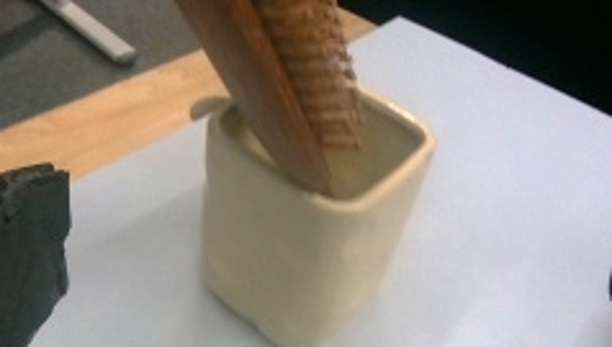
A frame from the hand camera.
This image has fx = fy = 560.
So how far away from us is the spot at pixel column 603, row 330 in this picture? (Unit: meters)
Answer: 0.327
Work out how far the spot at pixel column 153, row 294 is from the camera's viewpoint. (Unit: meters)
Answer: 0.295
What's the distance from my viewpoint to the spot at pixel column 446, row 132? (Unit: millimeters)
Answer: 448
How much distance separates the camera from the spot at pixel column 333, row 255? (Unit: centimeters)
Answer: 22.4
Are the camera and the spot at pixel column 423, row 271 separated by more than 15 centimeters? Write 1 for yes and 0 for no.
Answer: 1
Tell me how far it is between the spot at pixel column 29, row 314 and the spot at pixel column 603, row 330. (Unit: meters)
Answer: 0.333
